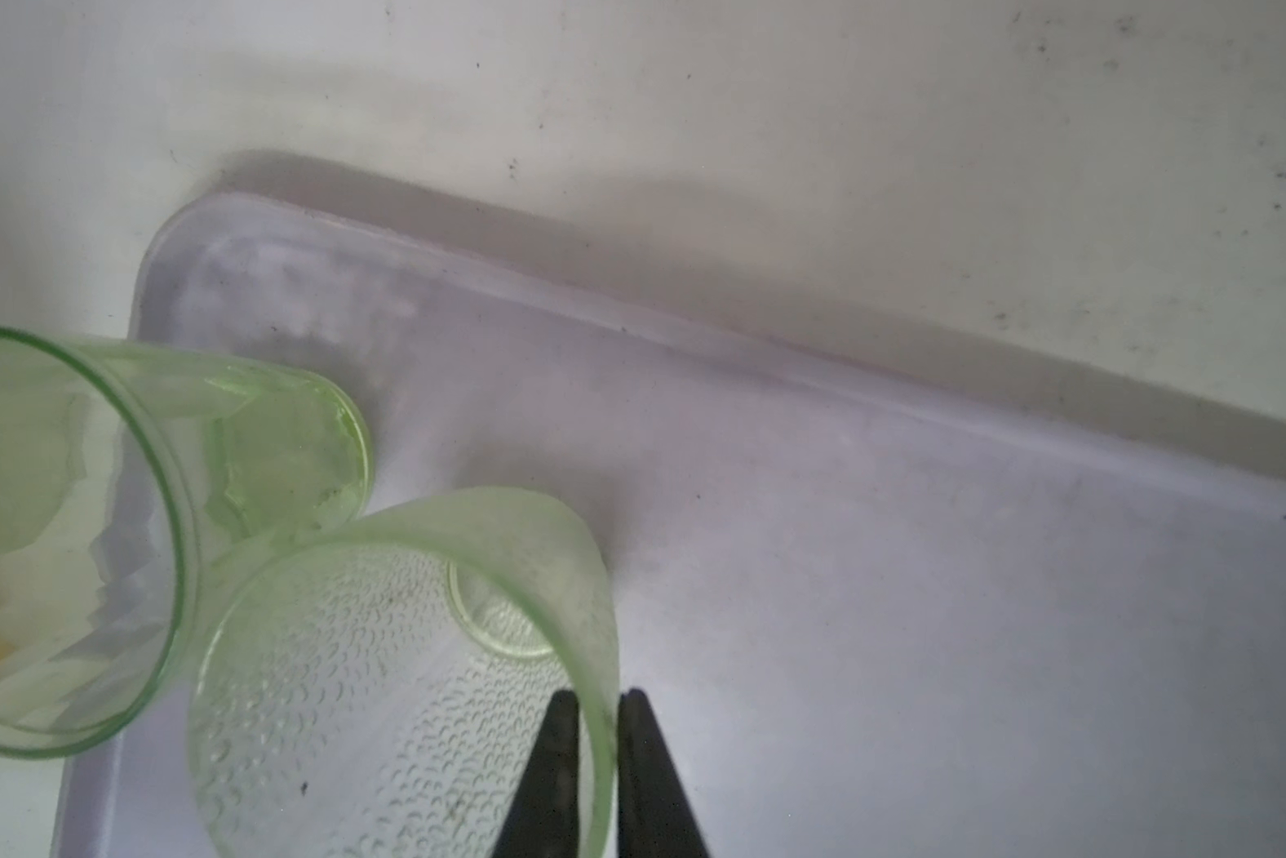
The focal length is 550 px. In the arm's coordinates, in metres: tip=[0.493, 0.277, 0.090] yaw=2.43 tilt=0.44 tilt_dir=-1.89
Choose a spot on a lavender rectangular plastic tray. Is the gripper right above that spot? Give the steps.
Lavender rectangular plastic tray: pixel (920, 600)
Where the gripper would land: (633, 571)
Gap right in the image ≈ 0.079 m
Gap up in the image ≈ -0.004 m
Image right, in the arm's axes = (cos(yaw), sin(yaw)) = (cos(2.43), sin(2.43)) = (-0.757, 0.653)
Image up, in the arm's axes = (-sin(yaw), cos(yaw)) = (-0.653, -0.757)
Move = gap right × image right + gap up × image up = 0.079 × (-0.757, 0.653) + (-0.004) × (-0.653, -0.757) = (-0.057, 0.055) m
Goal = tip + move = (0.493, 0.277) + (-0.057, 0.055) = (0.436, 0.332) m
Distance to move = √((-0.057)² + 0.055²) = 0.079 m
Lined up (within 0.02 m)? 0.079 ≥ 0.02, so no
